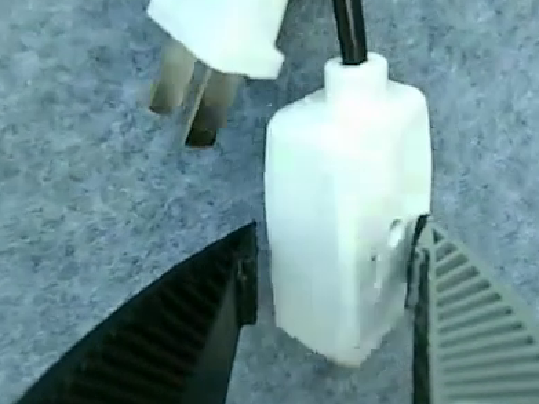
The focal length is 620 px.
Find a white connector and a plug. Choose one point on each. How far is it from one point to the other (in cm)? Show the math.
White connector: pixel (350, 146), depth ≈ 10.6 cm
Plug: pixel (221, 8), depth ≈ 10.1 cm
Difference across the image ≈ 3.1 cm
Depth difference = 10.6 - 10.1 = 0.5 cm
Distance = √(difference across the image² + depth difference²) = √(3.1² + 0.5²) = 3.1 cm
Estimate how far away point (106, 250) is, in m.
0.126
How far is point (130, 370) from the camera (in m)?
0.088
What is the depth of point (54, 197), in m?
0.118
